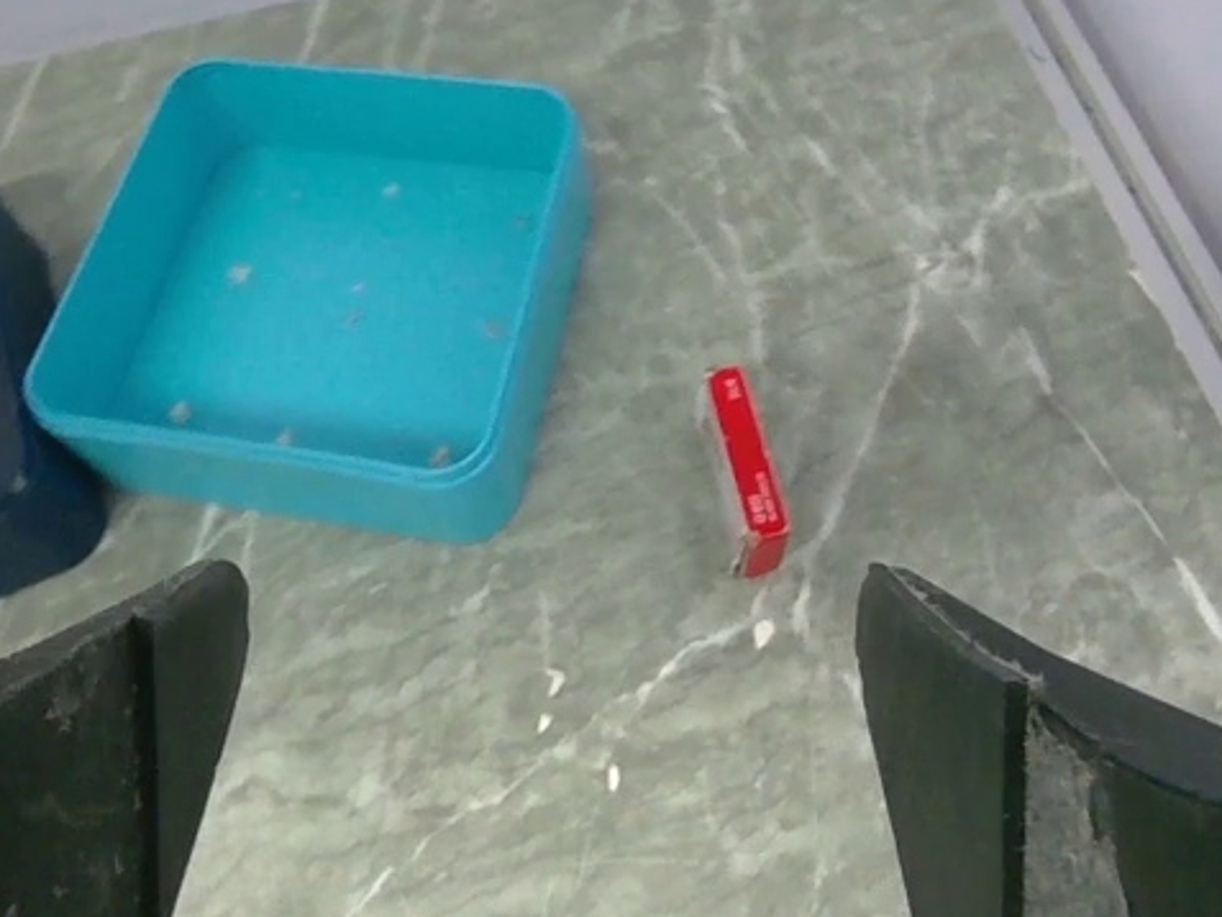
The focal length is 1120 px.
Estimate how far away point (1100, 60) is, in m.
0.563
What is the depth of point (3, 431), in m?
0.473
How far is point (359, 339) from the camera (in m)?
0.478
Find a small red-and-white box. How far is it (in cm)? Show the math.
Pixel: (757, 511)
Endpoints: (725, 366), (767, 572)
Apparent span = √((767 − 725)² + (572 − 366)²) = 210 px
True span ≈ 7.7 cm
Depth = focal length × true span / apparent span = 1120 × 7.7 / 210 = 41.1 cm
